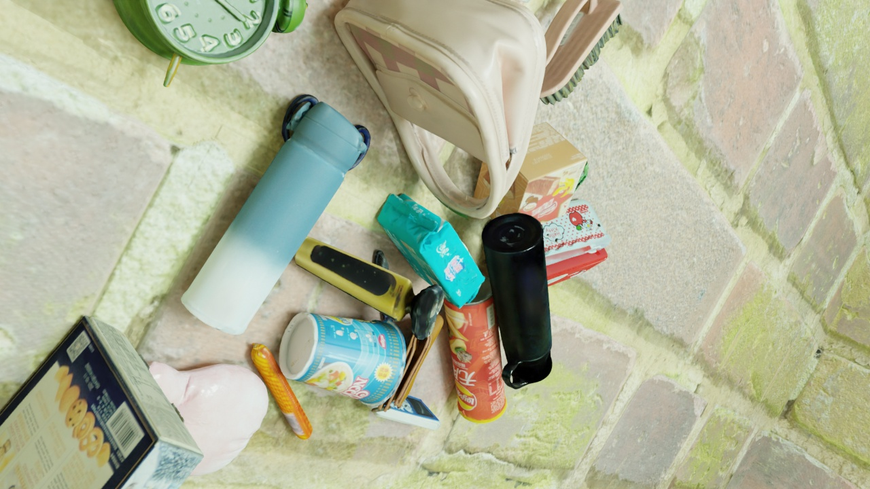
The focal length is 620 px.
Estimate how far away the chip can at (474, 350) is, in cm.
83.7
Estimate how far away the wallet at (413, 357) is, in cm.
74.5
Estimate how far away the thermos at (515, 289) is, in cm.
75.4
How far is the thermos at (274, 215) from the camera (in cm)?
56.6
